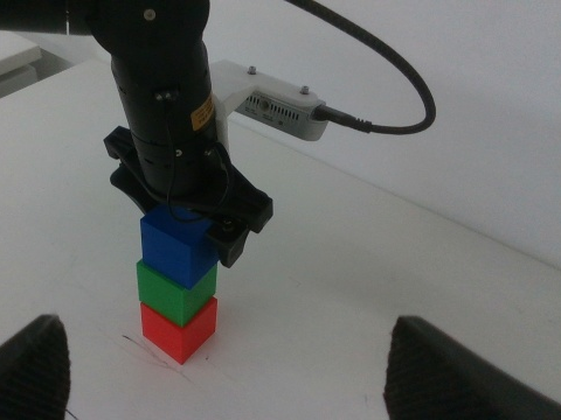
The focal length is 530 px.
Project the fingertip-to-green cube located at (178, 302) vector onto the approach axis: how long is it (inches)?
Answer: 11in
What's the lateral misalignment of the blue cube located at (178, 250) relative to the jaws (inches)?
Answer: 1in to the left
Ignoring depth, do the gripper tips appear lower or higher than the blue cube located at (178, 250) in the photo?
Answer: lower
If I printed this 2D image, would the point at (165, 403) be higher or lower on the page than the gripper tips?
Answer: lower
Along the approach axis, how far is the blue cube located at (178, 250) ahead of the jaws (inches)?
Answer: 10in
